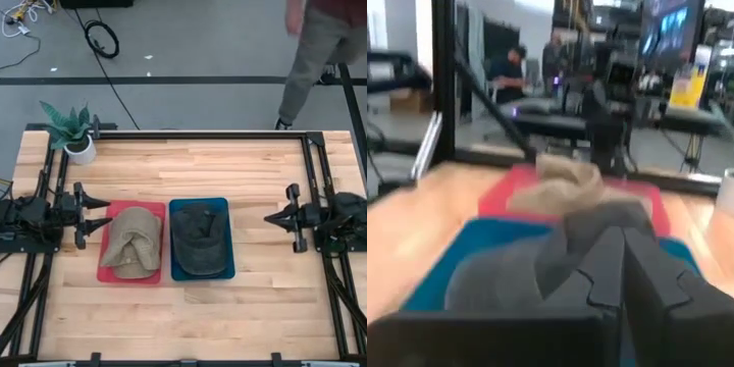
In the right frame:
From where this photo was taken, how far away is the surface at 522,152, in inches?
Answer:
33.4 inches
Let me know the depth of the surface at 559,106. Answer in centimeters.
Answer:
125.1 centimeters
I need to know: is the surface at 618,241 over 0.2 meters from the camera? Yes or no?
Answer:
no
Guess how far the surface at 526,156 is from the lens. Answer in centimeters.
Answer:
77.0 centimeters
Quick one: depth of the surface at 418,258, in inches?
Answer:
17.2 inches
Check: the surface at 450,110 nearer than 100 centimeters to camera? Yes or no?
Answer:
yes
